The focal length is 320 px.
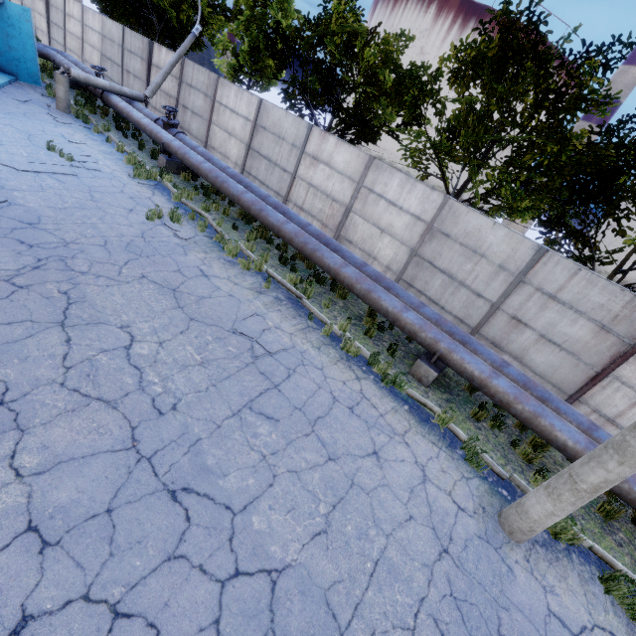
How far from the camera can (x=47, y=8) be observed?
22.3 meters

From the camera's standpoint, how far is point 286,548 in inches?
150

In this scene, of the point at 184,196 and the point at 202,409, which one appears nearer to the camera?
the point at 202,409

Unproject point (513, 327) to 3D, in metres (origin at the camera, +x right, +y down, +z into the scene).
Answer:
(5.47, 0.26, 8.91)

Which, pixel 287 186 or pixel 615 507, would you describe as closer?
pixel 615 507

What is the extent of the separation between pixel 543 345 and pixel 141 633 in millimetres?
9774

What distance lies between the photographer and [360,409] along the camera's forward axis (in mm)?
6195

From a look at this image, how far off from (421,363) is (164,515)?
595cm

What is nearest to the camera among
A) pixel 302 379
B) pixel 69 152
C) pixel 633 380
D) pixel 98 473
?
pixel 98 473

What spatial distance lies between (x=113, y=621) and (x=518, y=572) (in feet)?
17.4

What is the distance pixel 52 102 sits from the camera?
45.9 ft

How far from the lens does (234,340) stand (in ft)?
20.9

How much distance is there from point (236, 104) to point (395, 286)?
36.2 feet

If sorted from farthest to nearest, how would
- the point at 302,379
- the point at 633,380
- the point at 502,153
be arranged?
the point at 502,153
the point at 633,380
the point at 302,379

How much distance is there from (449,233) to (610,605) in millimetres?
8286

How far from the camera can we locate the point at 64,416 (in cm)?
399

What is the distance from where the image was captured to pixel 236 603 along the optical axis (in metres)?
3.23

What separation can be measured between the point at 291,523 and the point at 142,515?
68.6 inches

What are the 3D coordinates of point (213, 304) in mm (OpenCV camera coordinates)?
(-2313, -296, 7016)

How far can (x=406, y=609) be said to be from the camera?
3.79 metres

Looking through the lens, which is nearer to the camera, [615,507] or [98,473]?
[98,473]

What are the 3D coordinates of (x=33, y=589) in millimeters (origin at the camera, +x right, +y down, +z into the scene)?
(-2485, 2372, 2775)

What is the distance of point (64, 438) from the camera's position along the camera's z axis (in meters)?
3.79
